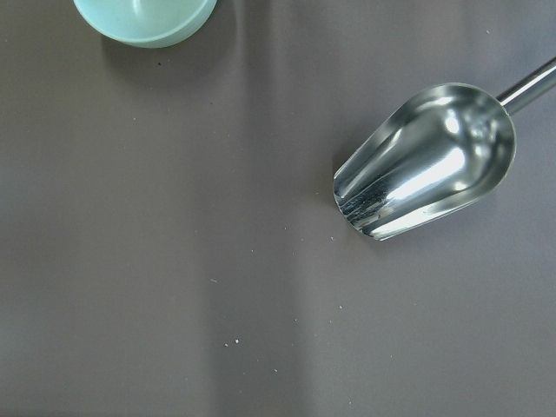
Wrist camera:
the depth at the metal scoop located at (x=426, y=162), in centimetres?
33.1 centimetres, roughly.

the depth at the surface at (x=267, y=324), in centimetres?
37.3 centimetres, roughly.

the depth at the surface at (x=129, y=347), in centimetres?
39.0 centimetres, roughly.

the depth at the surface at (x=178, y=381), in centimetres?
38.4 centimetres, roughly.

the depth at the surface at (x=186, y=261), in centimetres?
38.3 centimetres, roughly.

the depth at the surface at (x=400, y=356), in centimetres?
35.7 centimetres, roughly.

